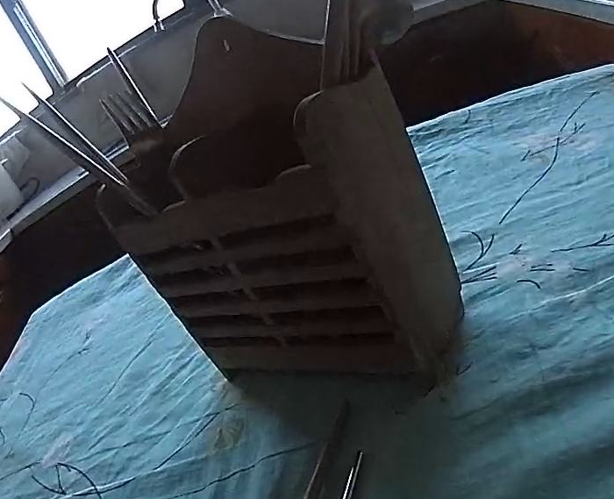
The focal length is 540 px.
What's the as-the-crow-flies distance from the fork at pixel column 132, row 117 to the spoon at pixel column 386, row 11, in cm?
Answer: I'd say 15.8 cm.
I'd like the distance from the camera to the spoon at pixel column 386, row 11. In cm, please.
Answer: It's about 22.4 cm away.
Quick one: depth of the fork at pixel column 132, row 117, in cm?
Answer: I'd say 30.1 cm.
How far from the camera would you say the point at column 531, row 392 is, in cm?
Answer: It's roughly 20.6 cm from the lens.
